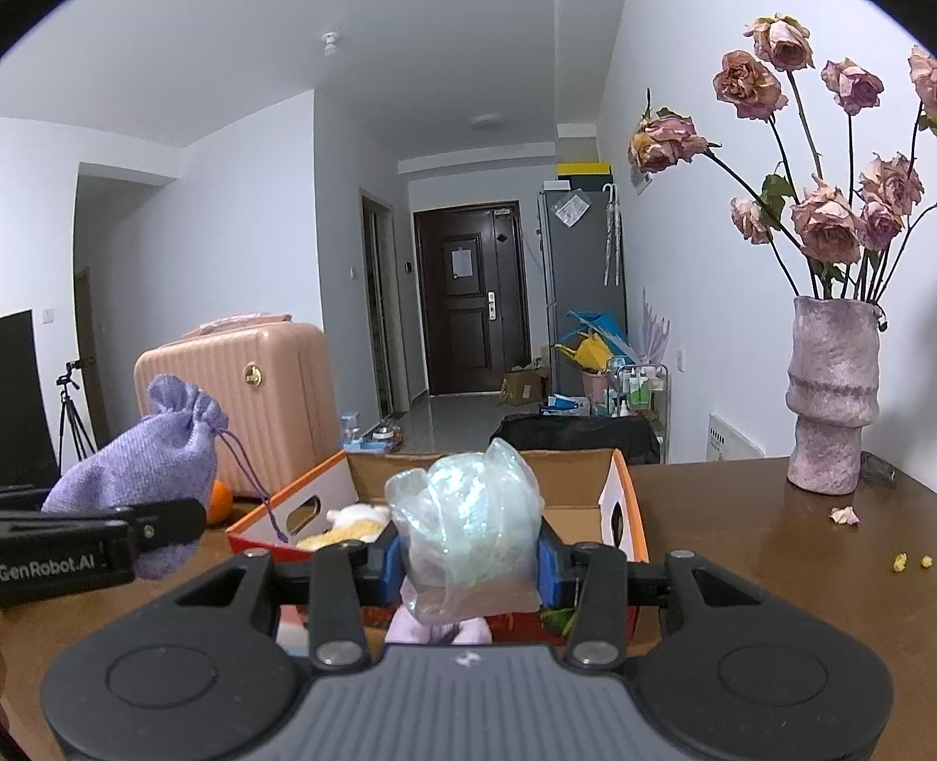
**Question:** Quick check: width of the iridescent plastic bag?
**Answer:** Around 38 mm, I'd say.

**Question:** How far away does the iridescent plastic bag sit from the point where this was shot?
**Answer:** Looks like 115 mm.

